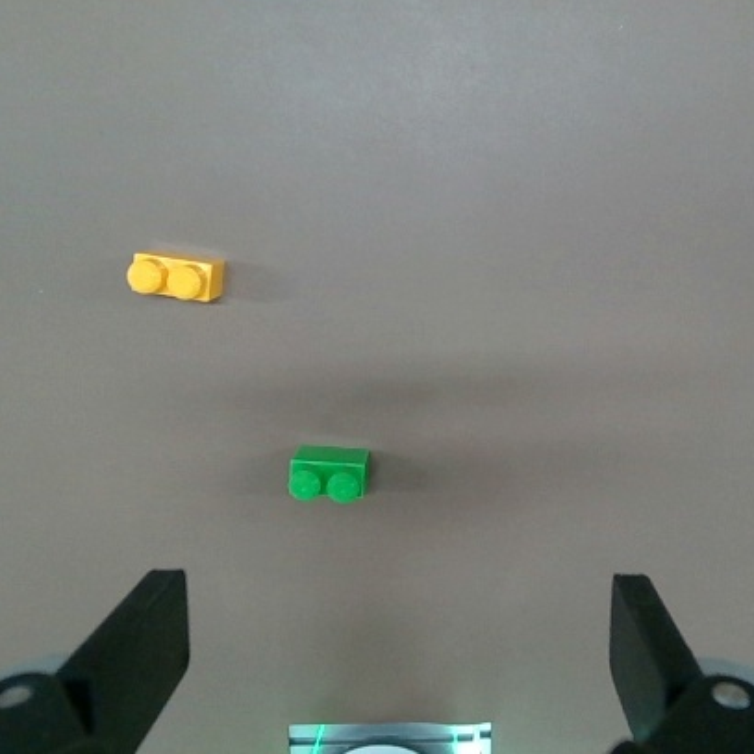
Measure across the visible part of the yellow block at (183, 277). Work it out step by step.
Actual size: about 7.2 cm
Endpoints: (129, 270), (222, 282)
Size in the image = sqrt((222 - 129)^2 + (282 - 270)^2) = 94 px
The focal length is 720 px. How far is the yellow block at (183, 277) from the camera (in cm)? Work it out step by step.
Distance = focal length * actual size / size in the image = 720 * 7.2 / 94 = 55.1 cm
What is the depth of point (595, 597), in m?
0.673
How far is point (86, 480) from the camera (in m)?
0.643
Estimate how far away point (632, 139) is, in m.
0.601
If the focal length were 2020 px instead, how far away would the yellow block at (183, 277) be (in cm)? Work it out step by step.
Distance = focal length * actual size / size in the image = 2020 * 7.2 / 94 = 154.7 cm
